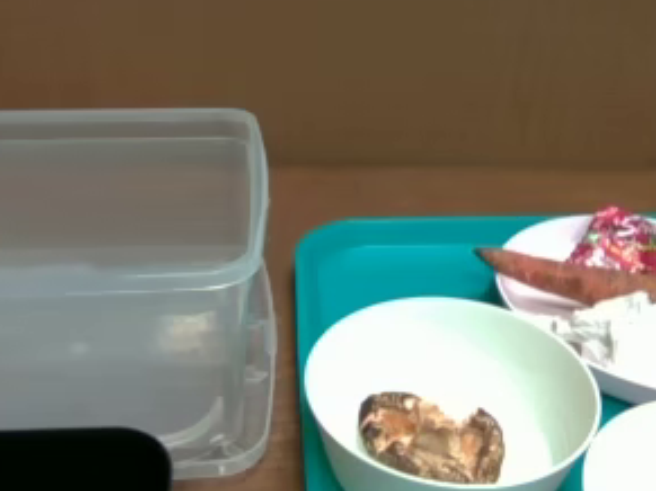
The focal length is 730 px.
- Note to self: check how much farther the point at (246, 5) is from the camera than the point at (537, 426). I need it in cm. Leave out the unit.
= 24.1
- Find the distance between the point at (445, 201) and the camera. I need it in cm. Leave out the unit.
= 56.3
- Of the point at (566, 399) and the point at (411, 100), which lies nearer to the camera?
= point at (566, 399)
